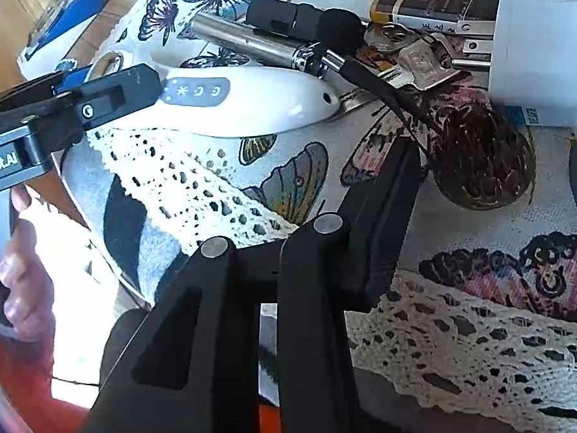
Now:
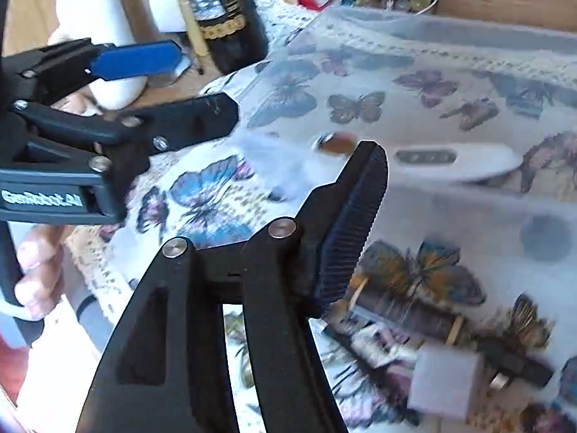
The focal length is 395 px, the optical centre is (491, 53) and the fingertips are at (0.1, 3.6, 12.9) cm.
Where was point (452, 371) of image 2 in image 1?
[554, 20]
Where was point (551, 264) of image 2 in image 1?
out of view
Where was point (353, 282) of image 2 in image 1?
out of view
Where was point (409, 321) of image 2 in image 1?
[475, 8]
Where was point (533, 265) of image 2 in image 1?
out of view
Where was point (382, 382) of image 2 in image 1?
[440, 108]
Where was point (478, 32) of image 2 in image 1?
out of view
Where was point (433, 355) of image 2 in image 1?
[521, 5]
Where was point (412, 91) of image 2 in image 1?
out of view
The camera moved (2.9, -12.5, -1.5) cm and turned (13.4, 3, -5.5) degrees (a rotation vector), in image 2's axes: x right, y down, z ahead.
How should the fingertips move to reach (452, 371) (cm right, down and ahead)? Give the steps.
In image 1: (554, 20)
Lens distortion: too large to triangulate
Depth by eye ≈ 13.5 cm
Right of the camera ≈ -1.8 cm
Down from the camera ≈ 14.4 cm
Offset = (right, down, depth) − fingertips = (-1.8, 14.4, 13.5) − (0.1, 3.6, 12.9) = (-1.9, 10.8, 0.6) cm
If I closed now, would that point be between the fingertips? no
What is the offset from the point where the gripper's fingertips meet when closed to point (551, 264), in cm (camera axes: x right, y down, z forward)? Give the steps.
In image 1: out of view, so can't triangulate
Depth by eye ≈ 21.7 cm
Right of the camera ≈ 3.7 cm
Down from the camera ≈ 13.0 cm
Offset = (right, down, depth) − fingertips = (3.7, 13.0, 21.7) − (0.1, 3.6, 12.9) = (3.6, 9.4, 8.8) cm
If I closed now, would that point be between the fingertips? no
